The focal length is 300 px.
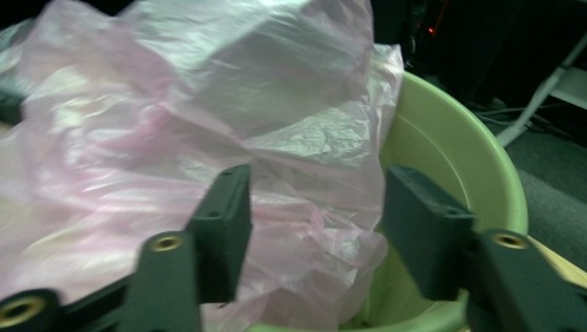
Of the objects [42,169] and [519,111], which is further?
[519,111]

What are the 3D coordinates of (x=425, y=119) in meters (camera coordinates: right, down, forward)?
(0.096, -0.033, 0.216)

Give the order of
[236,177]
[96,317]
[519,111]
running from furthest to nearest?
[519,111]
[236,177]
[96,317]

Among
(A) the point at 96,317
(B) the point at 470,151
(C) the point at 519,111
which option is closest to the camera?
(A) the point at 96,317

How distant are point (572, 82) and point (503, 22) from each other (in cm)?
48.1

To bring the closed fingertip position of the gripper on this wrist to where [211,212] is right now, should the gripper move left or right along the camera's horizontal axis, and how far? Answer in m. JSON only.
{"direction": "left", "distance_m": 0.028}

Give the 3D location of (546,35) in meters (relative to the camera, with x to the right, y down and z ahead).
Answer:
(1.208, -0.624, 1.427)

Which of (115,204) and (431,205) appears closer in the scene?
(431,205)

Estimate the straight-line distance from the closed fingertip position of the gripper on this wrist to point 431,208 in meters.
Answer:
0.046

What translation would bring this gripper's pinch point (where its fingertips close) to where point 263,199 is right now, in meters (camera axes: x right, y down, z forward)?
(-0.025, 0.013, 0.060)

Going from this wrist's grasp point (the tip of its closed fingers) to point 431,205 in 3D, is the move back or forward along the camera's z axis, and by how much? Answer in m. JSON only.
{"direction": "back", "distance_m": 0.037}

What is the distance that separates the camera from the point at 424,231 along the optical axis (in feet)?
0.253

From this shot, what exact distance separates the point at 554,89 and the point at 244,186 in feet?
6.189

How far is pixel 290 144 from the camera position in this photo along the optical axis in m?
0.176

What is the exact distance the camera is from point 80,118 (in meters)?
0.168

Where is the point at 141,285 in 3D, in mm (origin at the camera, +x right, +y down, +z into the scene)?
(-27, 21, 53)

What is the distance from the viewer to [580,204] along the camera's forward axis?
1.301 meters

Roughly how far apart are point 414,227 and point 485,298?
0.023 m

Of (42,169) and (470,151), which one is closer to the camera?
(42,169)

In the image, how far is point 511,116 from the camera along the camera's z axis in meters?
1.689

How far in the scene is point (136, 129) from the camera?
0.548 ft

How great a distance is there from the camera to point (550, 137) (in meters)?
1.628

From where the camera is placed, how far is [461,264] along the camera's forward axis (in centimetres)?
7.3

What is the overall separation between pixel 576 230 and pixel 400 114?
1461 mm

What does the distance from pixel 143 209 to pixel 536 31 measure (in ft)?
5.885

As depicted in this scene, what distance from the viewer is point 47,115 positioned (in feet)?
0.543

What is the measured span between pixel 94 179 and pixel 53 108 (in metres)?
0.048
